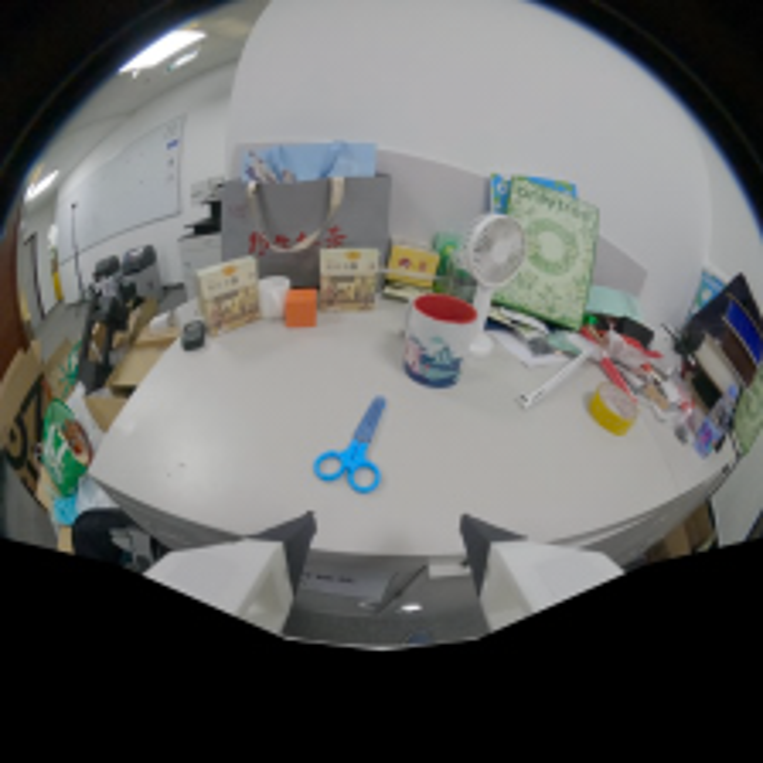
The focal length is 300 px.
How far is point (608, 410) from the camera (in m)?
0.327
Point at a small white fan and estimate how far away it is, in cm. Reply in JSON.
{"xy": [495, 246], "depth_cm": 35.3}
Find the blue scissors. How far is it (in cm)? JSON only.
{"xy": [352, 458], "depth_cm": 27.9}
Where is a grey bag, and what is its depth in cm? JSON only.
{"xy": [287, 226], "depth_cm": 44.7}
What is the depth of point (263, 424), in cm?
30.7
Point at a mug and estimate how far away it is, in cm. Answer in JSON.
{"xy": [441, 328], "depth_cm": 32.2}
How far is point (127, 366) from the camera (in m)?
1.191
